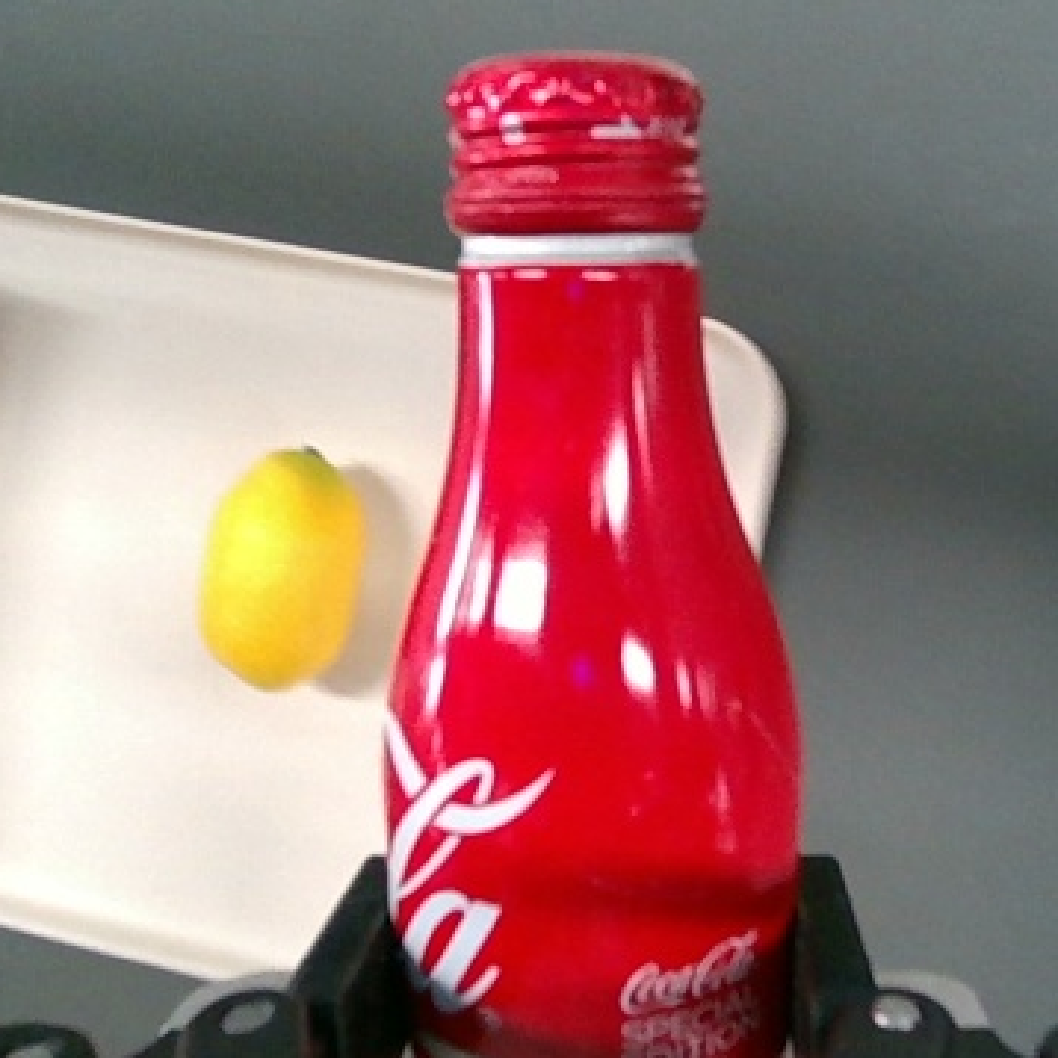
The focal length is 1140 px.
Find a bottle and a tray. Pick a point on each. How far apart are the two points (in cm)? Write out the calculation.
Bottle: pixel (586, 698), depth: about 11.0 cm
Tray: pixel (54, 406), depth: about 42.4 cm
Difference in the image plane: about 22.7 cm
Depth difference = 42.4 - 11.0 = 31.4 cm
Total distance = sqrt(difference in the image plane^2 + depth difference^2) = sqrt(22.7^2 + 31.4^2) = 38.7 cm
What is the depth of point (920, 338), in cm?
39.6
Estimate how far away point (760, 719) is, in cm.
11.8
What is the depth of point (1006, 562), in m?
0.39
